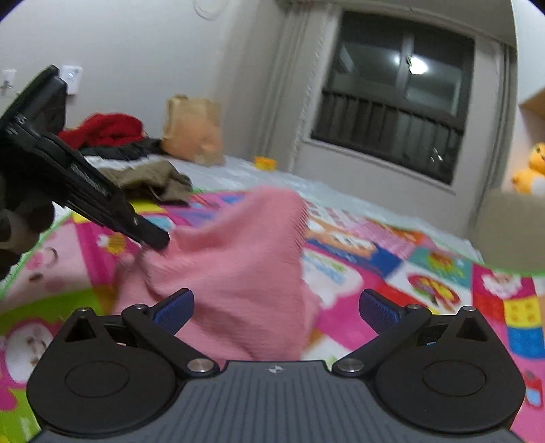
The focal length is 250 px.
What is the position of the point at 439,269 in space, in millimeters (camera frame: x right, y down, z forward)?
(421, 101, 547)

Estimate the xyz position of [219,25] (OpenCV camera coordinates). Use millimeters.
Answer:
(-442, -1635, 1500)

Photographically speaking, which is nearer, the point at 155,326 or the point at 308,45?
the point at 155,326

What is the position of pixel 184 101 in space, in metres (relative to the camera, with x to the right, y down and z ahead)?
(-0.410, -0.581, 0.988)

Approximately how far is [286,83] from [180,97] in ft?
4.938

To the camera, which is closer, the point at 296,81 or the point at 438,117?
the point at 438,117

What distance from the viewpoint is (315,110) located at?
7.314 feet

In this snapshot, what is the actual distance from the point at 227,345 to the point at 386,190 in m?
2.176

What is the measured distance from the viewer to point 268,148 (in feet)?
7.885

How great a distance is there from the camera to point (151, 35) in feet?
3.685

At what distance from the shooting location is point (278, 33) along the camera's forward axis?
2.035m

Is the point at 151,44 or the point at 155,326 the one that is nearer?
the point at 155,326

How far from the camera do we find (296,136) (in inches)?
89.32

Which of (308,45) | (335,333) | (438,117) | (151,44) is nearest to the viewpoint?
(335,333)

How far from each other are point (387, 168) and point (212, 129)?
155.7 cm

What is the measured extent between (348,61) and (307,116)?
2.407 ft

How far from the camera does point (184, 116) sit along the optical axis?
1.020m

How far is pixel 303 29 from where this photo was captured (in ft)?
6.409

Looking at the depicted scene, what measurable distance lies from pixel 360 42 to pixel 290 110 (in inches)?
41.22

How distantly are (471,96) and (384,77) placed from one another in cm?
84.7

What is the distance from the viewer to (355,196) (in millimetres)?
2191

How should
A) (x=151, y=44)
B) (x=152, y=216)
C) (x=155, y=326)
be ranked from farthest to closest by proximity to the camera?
(x=151, y=44)
(x=152, y=216)
(x=155, y=326)

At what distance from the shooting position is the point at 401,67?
177.8cm
